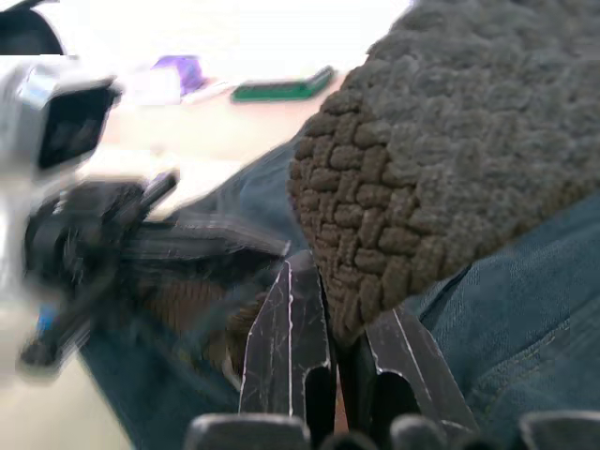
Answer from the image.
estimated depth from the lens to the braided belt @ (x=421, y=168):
55 millimetres
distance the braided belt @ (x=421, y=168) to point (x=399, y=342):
31 millimetres
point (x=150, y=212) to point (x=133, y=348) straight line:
75 millimetres
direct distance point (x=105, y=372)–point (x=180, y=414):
55 millimetres
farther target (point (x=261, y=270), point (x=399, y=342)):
Point (x=261, y=270)
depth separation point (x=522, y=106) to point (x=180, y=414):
110 millimetres
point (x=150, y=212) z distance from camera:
174 millimetres
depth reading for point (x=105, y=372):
188 millimetres
